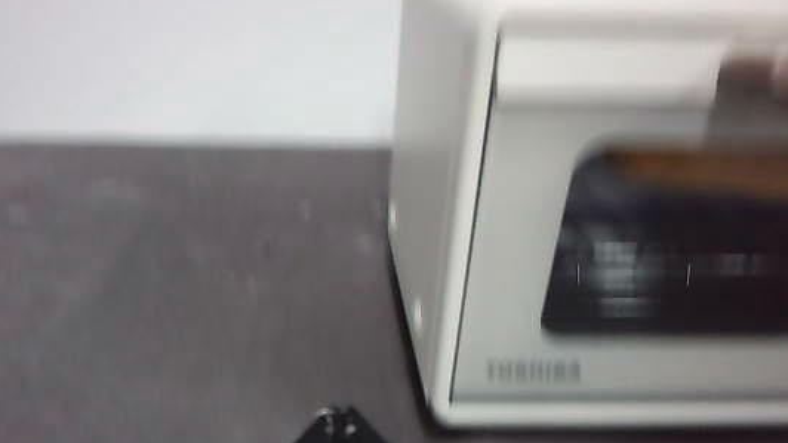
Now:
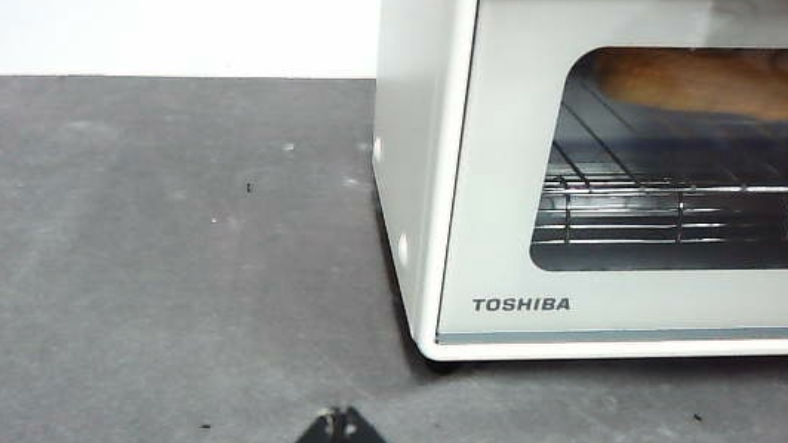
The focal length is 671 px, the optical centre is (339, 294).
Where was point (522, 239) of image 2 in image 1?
[533, 308]
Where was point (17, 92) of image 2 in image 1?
[46, 155]
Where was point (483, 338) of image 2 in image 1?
[495, 402]
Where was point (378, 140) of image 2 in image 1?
[393, 211]
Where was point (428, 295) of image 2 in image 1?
[443, 357]
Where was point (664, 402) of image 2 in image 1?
out of view
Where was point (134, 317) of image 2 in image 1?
[155, 375]
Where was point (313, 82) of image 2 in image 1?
[328, 148]
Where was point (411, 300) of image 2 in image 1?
[425, 361]
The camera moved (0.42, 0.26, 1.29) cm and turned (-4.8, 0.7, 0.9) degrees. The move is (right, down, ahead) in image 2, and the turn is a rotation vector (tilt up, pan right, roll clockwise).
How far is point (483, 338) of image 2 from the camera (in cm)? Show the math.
Match in image 1: (495, 402)
Lens distortion: small
With the camera's turn undone = (495, 402) rotated by (4.8, -0.7, -0.9) degrees = (486, 342)
Disparity in y = 342 - 338 = 4 px, too small to triangulate
Estimated depth ~ 28.6 cm
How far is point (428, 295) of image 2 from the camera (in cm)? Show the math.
Match in image 1: (443, 357)
Lens distortion: small
With the camera's turn undone = (443, 357) rotated by (4.8, -0.7, -0.9) degrees = (435, 299)
Disparity in x = 435 - 428 = 7 px, too small to triangulate
Estimated depth ~ 27.8 cm
